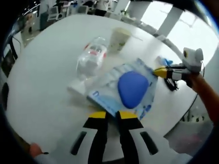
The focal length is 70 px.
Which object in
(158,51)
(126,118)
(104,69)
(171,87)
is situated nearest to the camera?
(126,118)

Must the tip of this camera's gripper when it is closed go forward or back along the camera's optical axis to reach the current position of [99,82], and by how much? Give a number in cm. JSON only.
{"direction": "forward", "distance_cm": 2.6}

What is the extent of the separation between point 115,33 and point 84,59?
131 millimetres

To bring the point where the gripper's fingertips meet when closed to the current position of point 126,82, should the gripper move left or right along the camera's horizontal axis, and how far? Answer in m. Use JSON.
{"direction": "right", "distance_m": 0.034}

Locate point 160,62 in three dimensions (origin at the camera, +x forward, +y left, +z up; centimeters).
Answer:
(34.6, -27.9, 10.5)

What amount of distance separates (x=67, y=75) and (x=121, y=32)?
18.5cm

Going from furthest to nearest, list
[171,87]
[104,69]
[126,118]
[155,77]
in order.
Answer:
[171,87], [155,77], [104,69], [126,118]

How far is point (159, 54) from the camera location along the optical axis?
436 mm

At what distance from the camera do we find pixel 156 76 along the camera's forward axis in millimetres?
215

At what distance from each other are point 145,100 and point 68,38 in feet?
1.106

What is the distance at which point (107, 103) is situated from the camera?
0.119m

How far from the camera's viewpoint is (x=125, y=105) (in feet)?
0.442

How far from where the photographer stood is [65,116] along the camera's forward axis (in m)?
0.097

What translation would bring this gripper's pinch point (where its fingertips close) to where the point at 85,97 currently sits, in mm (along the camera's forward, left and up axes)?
(6, 50, 16)

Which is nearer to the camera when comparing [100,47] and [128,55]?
[100,47]

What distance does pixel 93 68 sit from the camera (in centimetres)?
14.1

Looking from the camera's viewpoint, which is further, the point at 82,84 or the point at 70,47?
the point at 70,47

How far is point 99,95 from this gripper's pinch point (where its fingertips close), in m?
0.031

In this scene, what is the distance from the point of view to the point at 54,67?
14.0 cm

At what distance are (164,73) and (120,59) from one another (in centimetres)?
15.1

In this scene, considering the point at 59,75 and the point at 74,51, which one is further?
the point at 74,51

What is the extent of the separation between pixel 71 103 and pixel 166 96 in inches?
11.57

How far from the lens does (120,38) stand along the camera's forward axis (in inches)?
7.59

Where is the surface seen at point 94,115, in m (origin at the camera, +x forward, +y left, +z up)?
(0.093, 0.025, -0.050)

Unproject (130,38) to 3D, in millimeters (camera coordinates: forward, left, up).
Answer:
(389, -115, 257)

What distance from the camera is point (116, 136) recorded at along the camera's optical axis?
0.105 metres

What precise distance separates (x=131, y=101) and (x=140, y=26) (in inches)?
117.25
